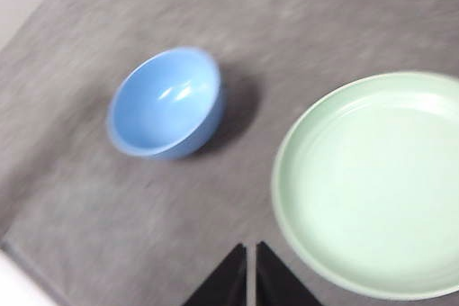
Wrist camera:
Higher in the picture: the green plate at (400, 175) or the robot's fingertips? In the picture, the green plate at (400, 175) appears higher than the robot's fingertips.
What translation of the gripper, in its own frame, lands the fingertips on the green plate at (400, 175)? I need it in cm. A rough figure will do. Shift 13 cm right, 7 cm down and 21 cm forward.
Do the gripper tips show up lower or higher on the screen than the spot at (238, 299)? The gripper tips are higher in the photo.
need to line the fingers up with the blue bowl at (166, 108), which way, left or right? It's left for the blue bowl at (166, 108).
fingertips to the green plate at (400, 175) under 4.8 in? No.
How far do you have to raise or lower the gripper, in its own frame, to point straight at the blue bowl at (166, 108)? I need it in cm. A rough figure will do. For the arm to point straight at the blue bowl at (166, 108), its up/down shift in the gripper's own frame is 5 cm down.
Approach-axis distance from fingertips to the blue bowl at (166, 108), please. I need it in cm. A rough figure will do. 38 cm or so.
